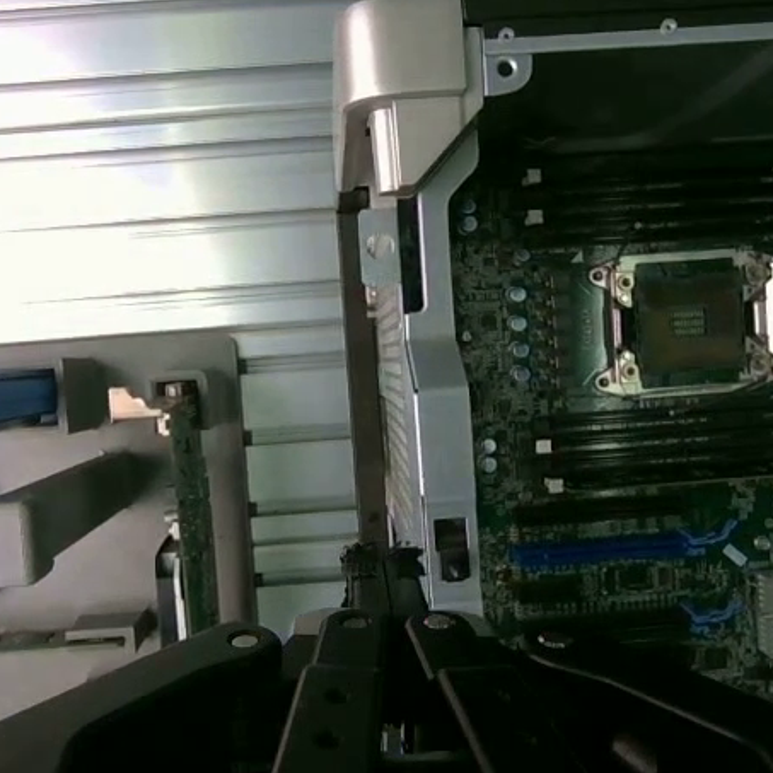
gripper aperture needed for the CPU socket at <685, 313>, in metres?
0.084 m
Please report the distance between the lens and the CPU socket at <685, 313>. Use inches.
13.9 in
